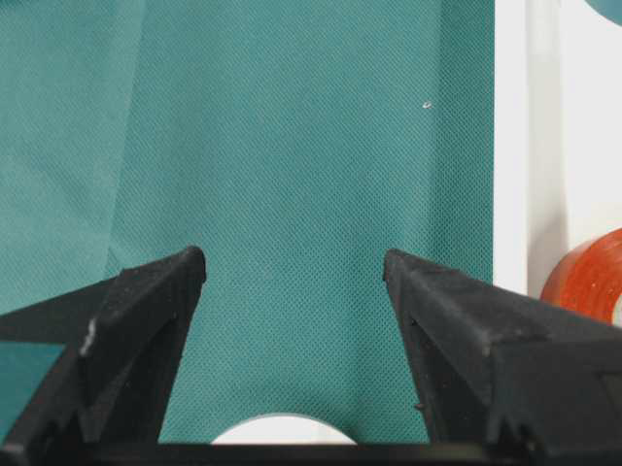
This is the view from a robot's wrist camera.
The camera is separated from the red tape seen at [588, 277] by 0.223 m.
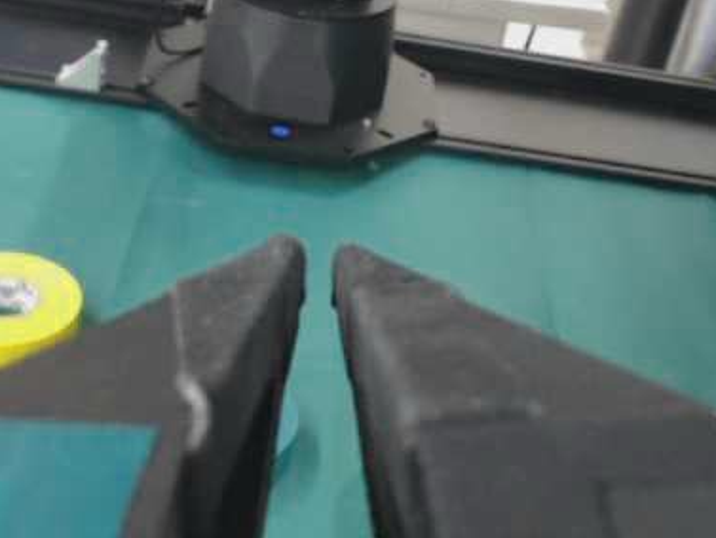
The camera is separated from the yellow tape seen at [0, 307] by 0.593 m.
